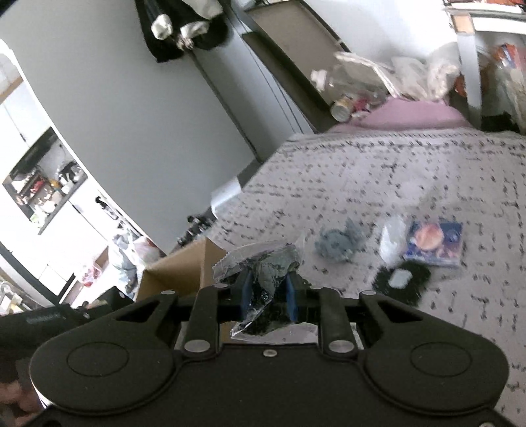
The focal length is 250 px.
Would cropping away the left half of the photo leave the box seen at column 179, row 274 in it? no
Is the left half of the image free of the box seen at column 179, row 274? no
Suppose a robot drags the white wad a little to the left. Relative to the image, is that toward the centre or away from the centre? toward the centre
